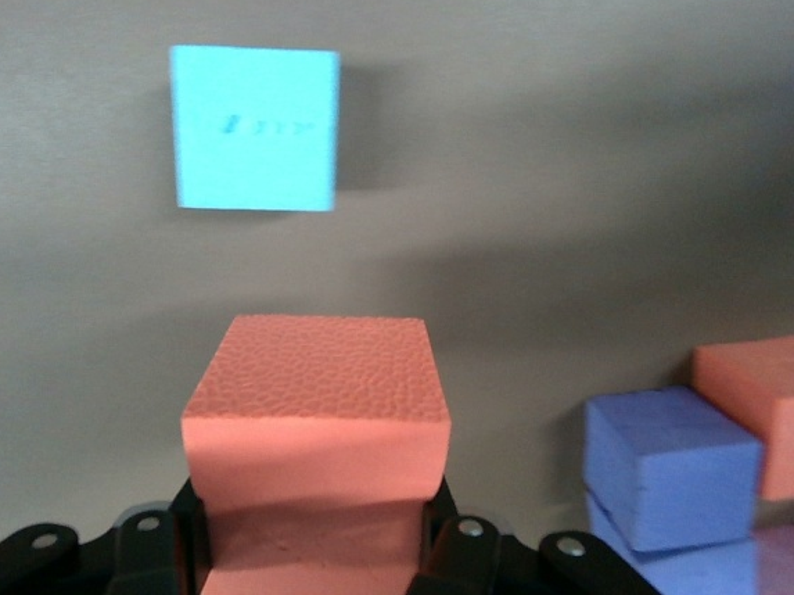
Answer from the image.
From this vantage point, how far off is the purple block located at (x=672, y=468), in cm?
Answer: 25.8 cm, roughly.
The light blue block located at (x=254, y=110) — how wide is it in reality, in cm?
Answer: About 6.1 cm across.
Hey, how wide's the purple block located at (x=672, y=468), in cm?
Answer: It's about 9.1 cm across.
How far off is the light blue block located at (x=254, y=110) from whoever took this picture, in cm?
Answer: Around 20.1 cm.
